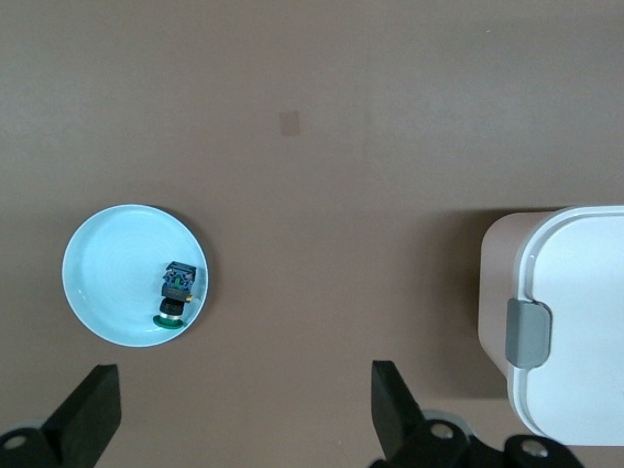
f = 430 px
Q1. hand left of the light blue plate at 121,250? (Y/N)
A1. N

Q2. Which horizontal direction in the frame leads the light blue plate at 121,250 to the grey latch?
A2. Right

